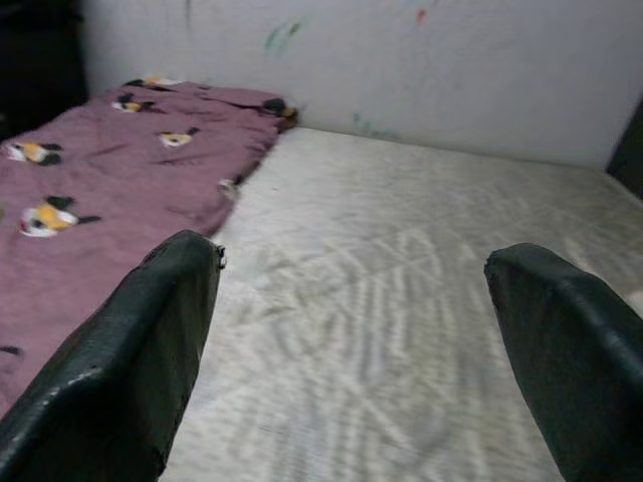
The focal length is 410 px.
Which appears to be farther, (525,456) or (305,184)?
(305,184)

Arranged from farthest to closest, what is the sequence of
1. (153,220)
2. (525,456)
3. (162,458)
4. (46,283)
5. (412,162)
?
(412,162) → (153,220) → (46,283) → (525,456) → (162,458)

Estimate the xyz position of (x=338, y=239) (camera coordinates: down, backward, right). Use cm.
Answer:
(0.4, -84.7, 3.9)

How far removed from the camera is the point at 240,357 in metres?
0.566

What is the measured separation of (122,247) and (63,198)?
0.769ft

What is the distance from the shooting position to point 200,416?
48.7cm

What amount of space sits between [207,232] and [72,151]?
493mm

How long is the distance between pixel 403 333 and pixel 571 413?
58.4 cm

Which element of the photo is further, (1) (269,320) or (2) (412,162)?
(2) (412,162)

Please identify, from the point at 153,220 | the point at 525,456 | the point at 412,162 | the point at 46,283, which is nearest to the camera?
the point at 525,456

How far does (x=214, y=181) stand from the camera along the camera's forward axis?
944 mm

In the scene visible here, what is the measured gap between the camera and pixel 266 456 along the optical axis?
0.455 metres

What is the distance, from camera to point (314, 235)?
0.849 metres

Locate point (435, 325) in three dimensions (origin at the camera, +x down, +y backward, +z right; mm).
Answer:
(141, -658, 186)

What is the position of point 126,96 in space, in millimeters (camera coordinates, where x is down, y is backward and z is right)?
(-451, -1322, -618)

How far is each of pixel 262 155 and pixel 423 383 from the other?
79.6 centimetres

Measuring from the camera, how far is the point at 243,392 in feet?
1.710

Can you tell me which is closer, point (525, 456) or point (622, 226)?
point (525, 456)

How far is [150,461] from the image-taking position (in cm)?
6.9

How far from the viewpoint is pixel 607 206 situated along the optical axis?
1.129 meters

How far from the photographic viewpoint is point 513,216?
1.022m

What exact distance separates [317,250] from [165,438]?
731mm

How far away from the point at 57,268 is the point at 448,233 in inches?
29.56
